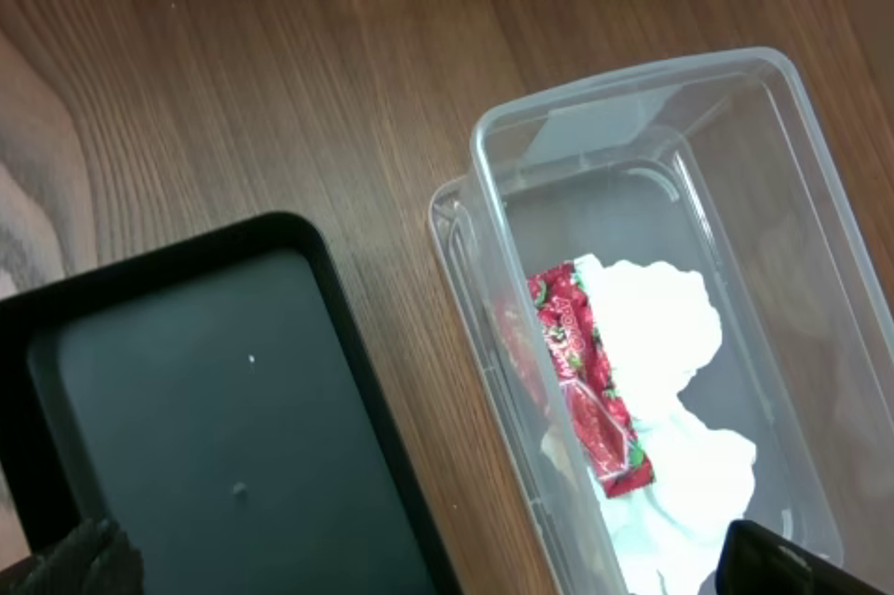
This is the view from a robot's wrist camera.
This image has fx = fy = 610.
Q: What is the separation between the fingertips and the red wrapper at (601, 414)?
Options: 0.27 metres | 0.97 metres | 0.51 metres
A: 0.27 metres
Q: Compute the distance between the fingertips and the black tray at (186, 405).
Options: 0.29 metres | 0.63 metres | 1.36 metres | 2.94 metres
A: 0.29 metres
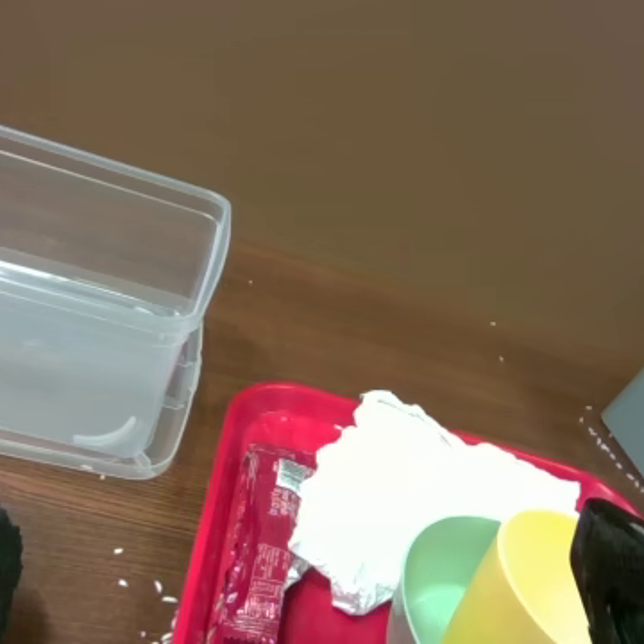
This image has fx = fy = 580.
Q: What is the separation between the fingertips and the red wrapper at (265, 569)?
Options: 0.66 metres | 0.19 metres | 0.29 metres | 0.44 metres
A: 0.19 metres
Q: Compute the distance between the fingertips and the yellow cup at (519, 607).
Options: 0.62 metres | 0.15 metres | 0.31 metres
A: 0.15 metres
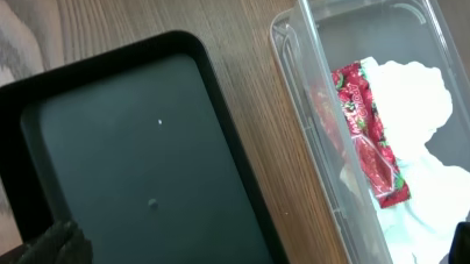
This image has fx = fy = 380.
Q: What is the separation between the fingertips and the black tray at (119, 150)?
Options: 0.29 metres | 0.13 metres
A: 0.29 metres
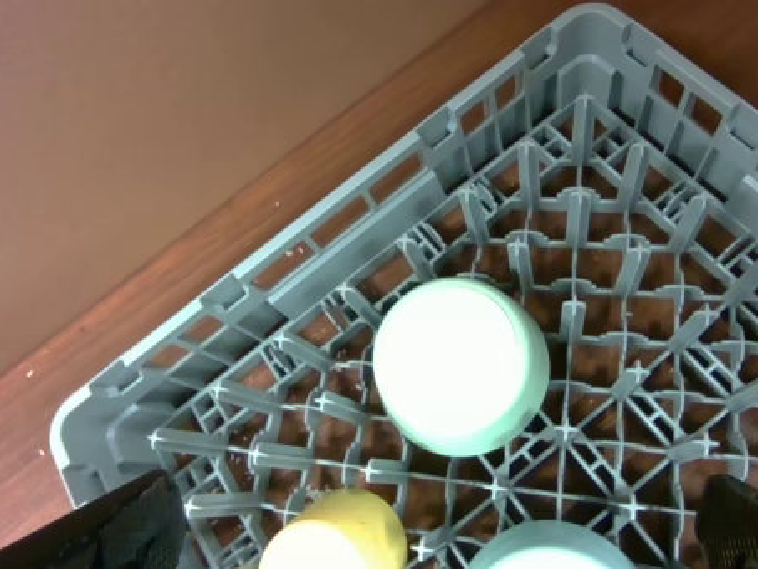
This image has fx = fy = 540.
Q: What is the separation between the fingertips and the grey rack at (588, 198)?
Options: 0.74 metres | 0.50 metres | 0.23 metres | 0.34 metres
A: 0.34 metres
